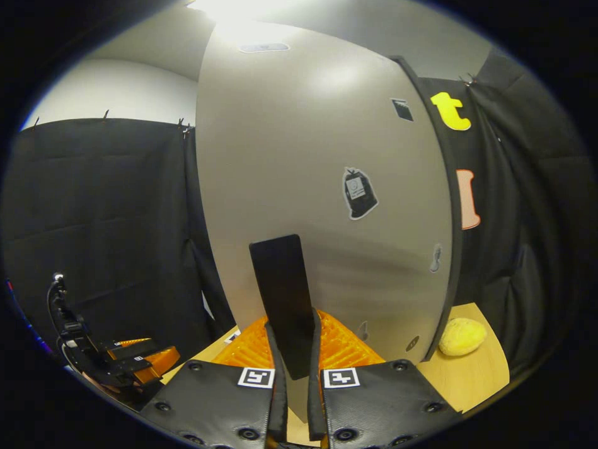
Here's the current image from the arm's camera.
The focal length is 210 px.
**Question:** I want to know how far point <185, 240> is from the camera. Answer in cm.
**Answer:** 87.9 centimetres or so.

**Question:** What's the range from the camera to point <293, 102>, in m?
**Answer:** Approximately 0.153 metres.

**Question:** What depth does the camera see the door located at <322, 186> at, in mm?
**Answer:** Maybe 161 millimetres.

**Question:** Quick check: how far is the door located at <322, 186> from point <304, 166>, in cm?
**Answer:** That's roughly 2.4 centimetres.

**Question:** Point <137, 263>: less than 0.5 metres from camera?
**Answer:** No.

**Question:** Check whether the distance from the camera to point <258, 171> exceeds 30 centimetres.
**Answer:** No.

